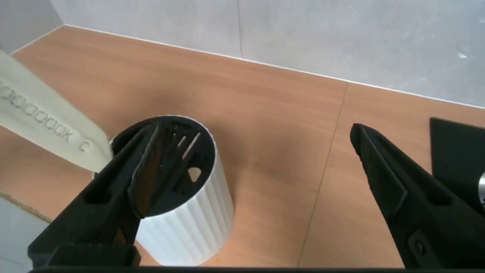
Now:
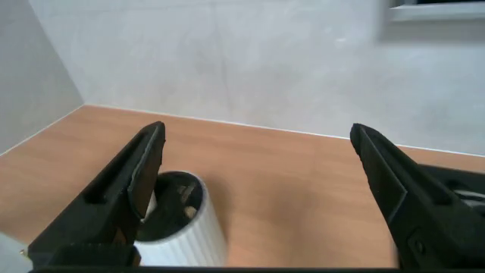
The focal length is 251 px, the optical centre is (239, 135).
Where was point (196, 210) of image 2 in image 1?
[202, 172]
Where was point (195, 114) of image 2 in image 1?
[198, 46]
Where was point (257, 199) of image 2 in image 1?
[270, 153]
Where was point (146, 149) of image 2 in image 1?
on the gripper
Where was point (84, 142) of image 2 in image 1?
[66, 71]
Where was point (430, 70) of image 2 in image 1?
out of view
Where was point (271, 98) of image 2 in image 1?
[294, 31]
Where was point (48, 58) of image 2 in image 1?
out of view
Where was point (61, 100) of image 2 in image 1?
[34, 17]
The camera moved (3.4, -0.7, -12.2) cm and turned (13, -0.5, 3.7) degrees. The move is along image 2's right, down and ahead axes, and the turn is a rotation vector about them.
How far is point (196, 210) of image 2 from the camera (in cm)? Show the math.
Match in image 1: (202, 172)
Lens distortion: small
Corrected for the turn = (202, 172) rotated by (-13, 0.5, -3.7) degrees = (207, 236)
Disparity in y = 236 - 210 = 26 px
Pixels from centre = 236 - 135 = 101 px
Depth = (focal length · move down - pixels from centre · move ahead) / disparity = (251 · (-0.7) - 101 · (-12.2)) / 26 = (-175.7 - (-1232.2)) / 26 = 1056.5 / 26 = 40.6 cm
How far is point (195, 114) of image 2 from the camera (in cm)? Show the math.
Match in image 1: (198, 46)
Lens distortion: small
Corrected for the turn = (198, 46) rotated by (-13, 0.5, -3.7) degrees = (199, 109)
Disparity in y = 109 - 114 = -5 px, too small to triangulate
Depth ≈ 102.2 cm
